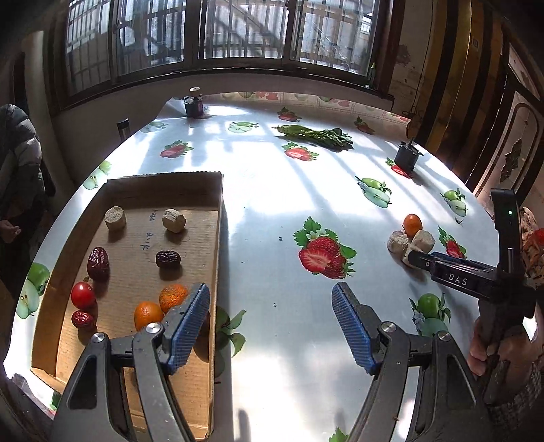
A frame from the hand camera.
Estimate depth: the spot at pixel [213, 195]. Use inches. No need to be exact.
11
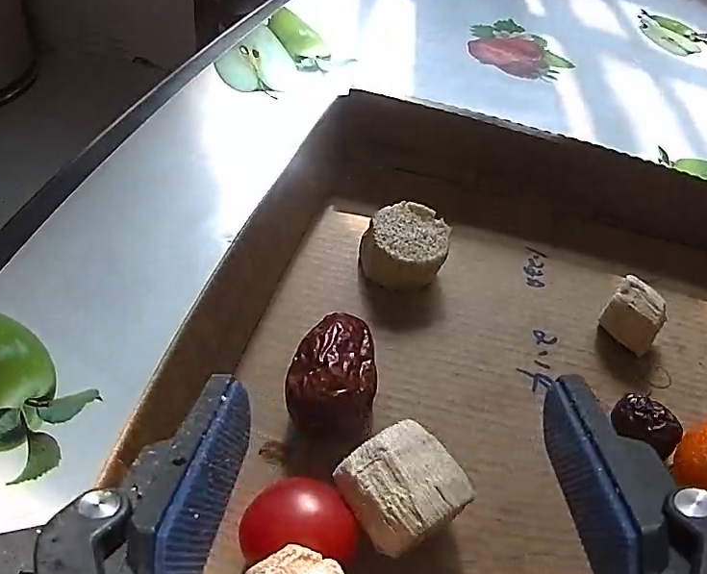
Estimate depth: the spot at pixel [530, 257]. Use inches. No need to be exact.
10
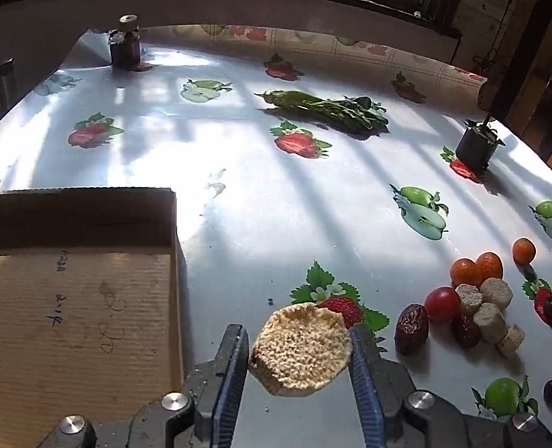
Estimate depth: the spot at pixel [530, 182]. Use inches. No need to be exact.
19
